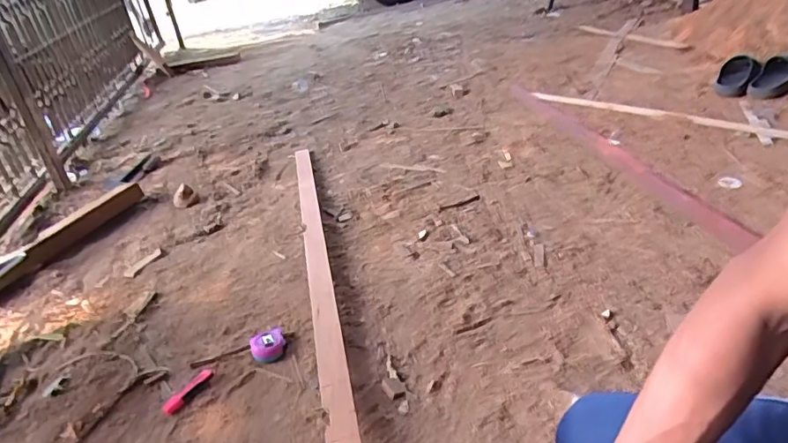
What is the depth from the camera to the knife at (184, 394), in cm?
102.8
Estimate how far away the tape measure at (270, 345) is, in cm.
109.6
